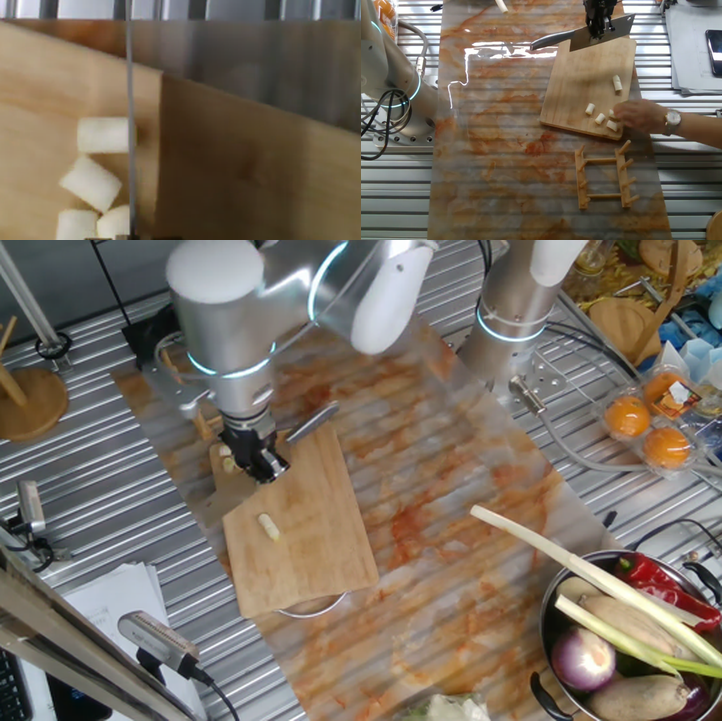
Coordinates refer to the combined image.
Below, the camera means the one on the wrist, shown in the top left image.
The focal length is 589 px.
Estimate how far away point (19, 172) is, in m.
0.295
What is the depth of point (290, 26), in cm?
31.0
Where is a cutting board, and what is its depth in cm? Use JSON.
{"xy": [335, 206], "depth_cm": 28.9}
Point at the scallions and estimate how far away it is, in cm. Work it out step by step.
Position in the image: (94, 179)
Edge pixels: (71, 169), (114, 197)
Span in the image = √((114 - 71)² + (197 - 169)²) = 51 px
True span ≈ 2.6 cm
Depth = focal length · true span / span in the image = 589 · 2.6 / 51 = 30.0 cm
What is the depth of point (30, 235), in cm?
29.4
